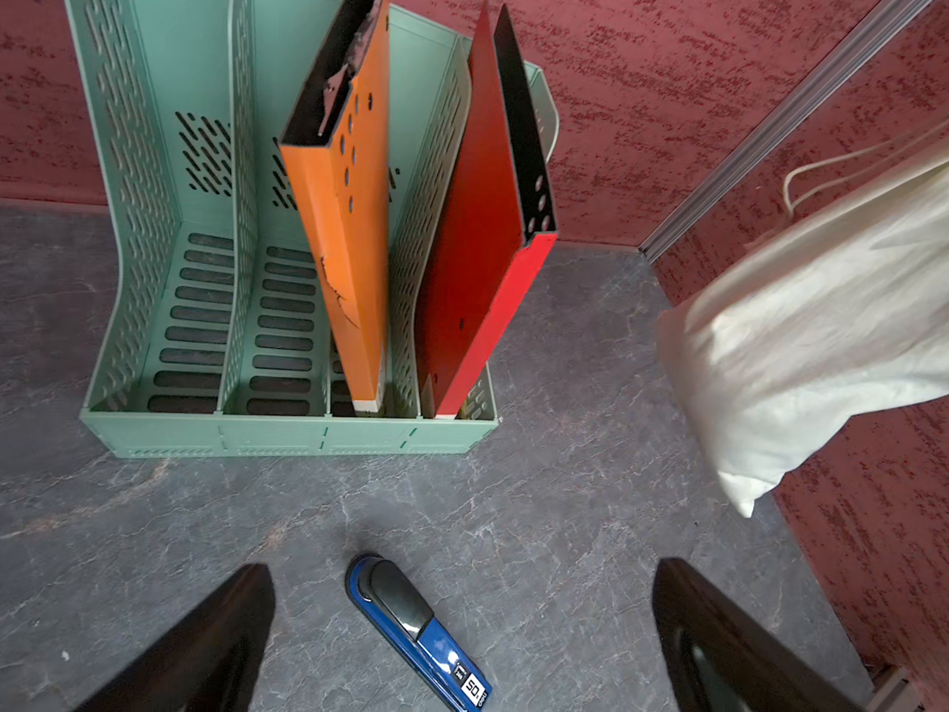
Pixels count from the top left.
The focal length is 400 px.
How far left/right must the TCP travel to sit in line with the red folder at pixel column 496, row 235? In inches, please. Right: 0.7 in
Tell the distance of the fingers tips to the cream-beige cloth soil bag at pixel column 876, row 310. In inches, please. 10.7 in
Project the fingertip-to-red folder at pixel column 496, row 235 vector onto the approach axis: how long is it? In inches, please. 6.6 in
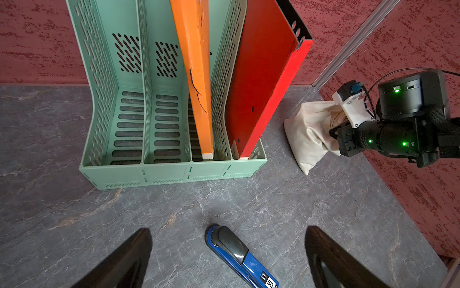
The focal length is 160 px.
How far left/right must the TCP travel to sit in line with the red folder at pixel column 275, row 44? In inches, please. Right: 2.0 in
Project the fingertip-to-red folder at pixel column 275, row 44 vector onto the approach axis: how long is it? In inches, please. 5.6 in
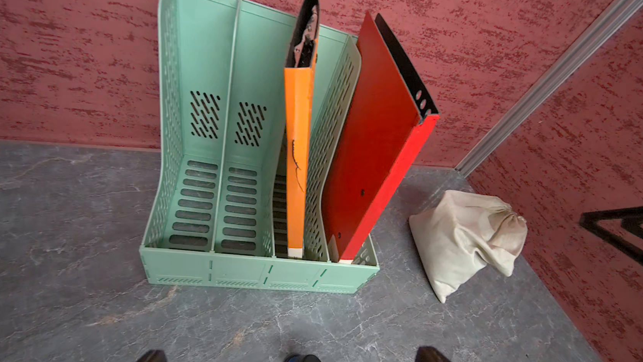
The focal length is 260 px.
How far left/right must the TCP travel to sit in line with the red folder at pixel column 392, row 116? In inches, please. Right: 3.7 in
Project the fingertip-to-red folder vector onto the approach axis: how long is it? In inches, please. 7.6 in
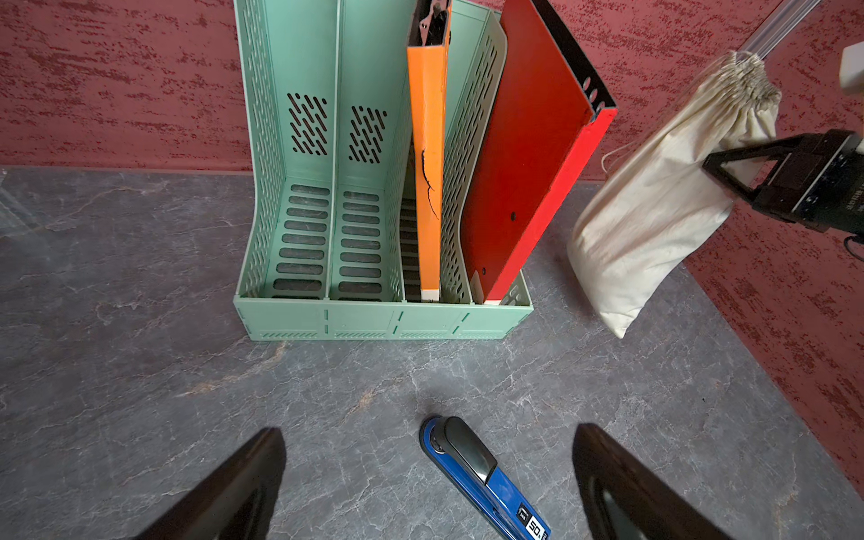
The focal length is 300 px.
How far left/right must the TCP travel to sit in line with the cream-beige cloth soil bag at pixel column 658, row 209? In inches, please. Right: 10.8 in
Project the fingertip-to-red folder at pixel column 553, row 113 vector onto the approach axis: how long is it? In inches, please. 6.8 in
